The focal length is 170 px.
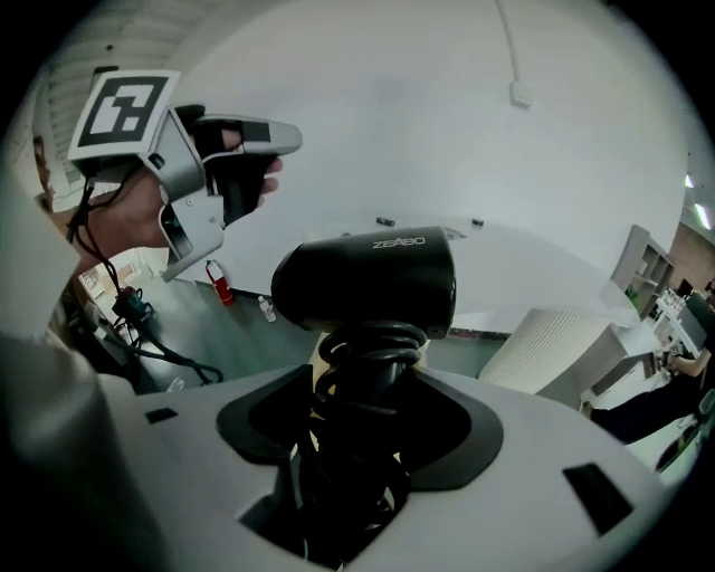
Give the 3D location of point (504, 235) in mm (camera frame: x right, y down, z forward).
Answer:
(607, -208, 557)

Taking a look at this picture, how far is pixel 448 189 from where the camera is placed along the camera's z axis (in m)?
0.591

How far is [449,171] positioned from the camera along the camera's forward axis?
55.1cm

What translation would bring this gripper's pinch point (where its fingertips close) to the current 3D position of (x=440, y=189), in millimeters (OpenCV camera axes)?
(346, -449, 494)

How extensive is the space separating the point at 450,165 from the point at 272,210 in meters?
0.915

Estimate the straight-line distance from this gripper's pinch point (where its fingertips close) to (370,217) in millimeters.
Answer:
743

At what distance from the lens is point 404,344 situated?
0.096 metres

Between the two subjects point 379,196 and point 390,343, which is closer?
point 390,343

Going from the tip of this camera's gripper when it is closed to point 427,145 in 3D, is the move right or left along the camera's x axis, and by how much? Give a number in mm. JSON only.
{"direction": "right", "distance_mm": 276}

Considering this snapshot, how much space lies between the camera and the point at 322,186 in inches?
28.34

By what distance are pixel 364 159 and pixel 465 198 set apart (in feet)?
1.481

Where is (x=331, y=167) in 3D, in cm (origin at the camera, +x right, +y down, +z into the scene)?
(-12.2, -53.0, 66.1)

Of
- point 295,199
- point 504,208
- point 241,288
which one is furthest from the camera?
point 241,288

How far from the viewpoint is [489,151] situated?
1.481 ft

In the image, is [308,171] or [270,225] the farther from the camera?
[270,225]

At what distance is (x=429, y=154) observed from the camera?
539mm

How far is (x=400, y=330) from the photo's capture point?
0.313ft

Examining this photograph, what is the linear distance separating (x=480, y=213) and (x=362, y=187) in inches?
20.83

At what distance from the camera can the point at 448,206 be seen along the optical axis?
628mm

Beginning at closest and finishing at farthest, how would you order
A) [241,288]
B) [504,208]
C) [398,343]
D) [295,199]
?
[398,343]
[504,208]
[295,199]
[241,288]

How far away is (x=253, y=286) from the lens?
126.9 cm

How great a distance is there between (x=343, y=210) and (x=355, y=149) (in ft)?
0.919

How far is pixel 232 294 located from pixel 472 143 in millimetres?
2009

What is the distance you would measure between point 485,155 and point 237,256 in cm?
160.0

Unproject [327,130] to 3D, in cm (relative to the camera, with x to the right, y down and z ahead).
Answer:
(-13.2, -66.9, 56.9)

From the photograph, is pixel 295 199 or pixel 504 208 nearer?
pixel 504 208
